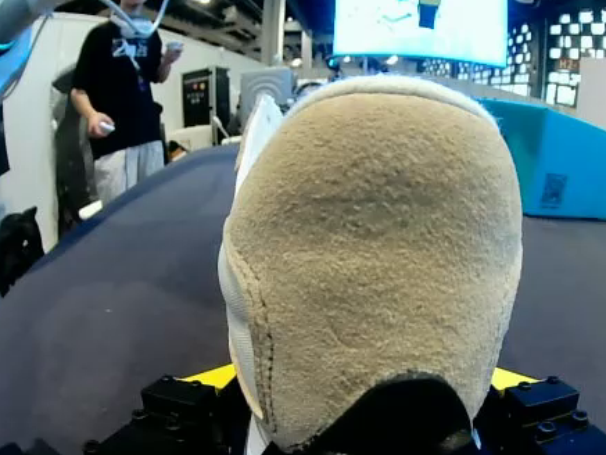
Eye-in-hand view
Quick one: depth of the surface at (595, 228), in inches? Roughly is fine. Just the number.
10

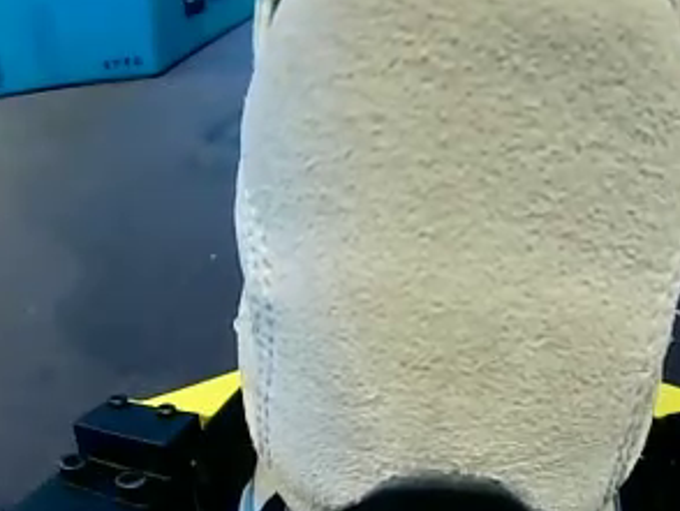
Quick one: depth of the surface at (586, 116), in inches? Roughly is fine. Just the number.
2

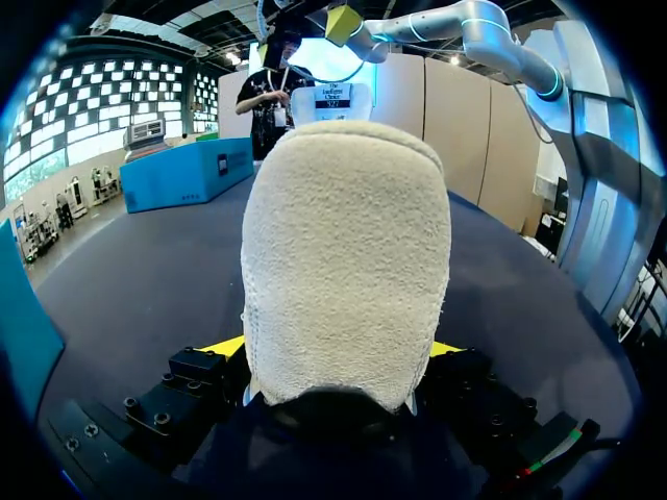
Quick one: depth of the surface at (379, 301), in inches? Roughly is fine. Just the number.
2

